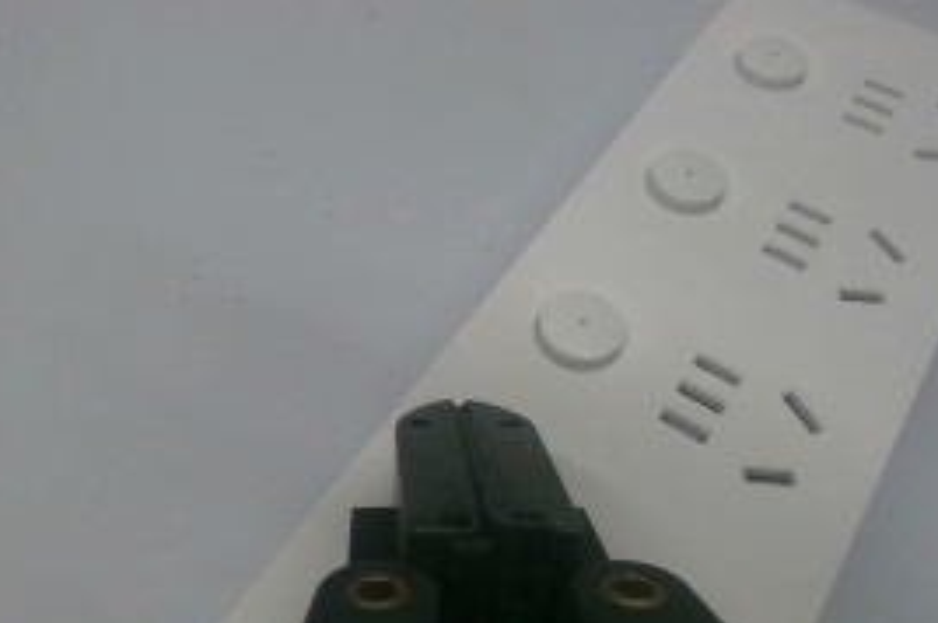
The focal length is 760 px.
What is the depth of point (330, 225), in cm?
18.2
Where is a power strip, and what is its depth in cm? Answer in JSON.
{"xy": [705, 327], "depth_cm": 13.2}
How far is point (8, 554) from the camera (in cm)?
14.0
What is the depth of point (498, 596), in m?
0.07
